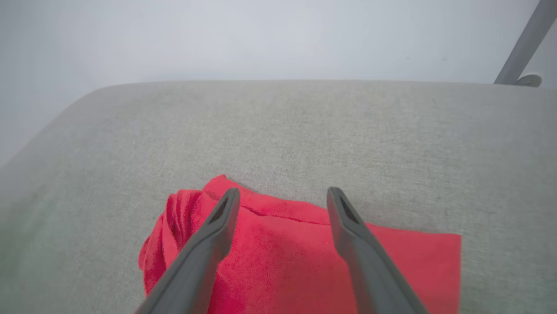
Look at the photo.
measured depth of the garment at (x=287, y=257) = 16.3 centimeters.
distance camera to the surface at (x=460, y=186) = 18.7 centimeters.
sensor-to-surface at (x=188, y=67) distance = 58.2 centimeters.
the surface at (x=355, y=192) or the surface at (x=134, y=131) nearer camera = The surface at (x=355, y=192).
